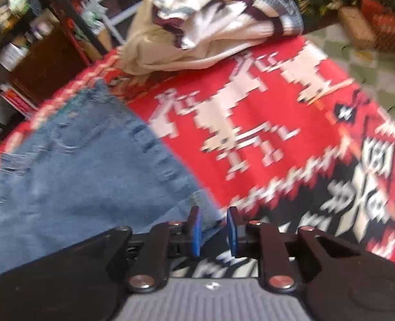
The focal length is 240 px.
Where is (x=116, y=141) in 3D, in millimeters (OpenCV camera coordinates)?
(-102, -23, 289)

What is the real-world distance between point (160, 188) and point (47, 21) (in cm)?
150.6

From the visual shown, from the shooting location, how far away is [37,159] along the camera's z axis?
348 mm

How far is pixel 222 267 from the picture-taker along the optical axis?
18.4cm

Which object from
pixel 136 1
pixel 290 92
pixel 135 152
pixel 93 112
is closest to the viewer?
pixel 290 92

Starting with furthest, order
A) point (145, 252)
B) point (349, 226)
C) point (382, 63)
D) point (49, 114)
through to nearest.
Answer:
point (382, 63) > point (49, 114) > point (349, 226) > point (145, 252)

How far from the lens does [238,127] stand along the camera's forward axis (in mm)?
240

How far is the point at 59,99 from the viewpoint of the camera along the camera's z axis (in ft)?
1.53

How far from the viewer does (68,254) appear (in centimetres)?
6.6

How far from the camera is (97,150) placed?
0.30 metres

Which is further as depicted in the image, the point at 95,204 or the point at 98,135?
the point at 98,135

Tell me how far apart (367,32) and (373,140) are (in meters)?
0.99

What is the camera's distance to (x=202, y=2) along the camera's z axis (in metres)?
0.21

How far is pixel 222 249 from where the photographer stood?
0.19 meters

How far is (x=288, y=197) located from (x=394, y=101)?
912mm

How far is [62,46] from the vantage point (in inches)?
47.11

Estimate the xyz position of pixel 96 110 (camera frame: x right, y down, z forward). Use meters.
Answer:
(-0.158, -0.076, 0.341)

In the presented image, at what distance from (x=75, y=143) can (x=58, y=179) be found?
0.06 m

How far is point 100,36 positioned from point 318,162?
4.766 ft

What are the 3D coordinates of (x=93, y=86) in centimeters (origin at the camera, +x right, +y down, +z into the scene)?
(-18.6, -13.0, 38.2)

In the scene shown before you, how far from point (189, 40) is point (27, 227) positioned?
353 millimetres

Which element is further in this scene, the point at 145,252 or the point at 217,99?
the point at 217,99

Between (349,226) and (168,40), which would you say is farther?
(168,40)
